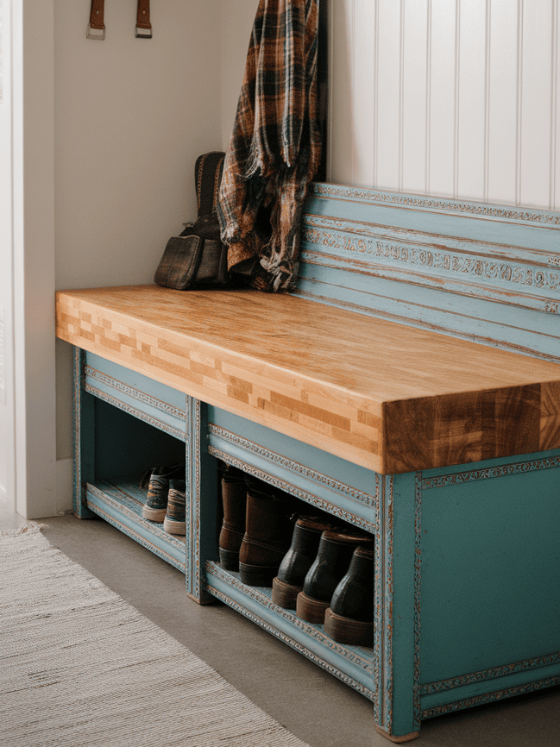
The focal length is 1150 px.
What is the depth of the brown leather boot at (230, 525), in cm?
276.6
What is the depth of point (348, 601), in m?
2.311
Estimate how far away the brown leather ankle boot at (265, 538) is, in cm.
266.2
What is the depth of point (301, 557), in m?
2.527
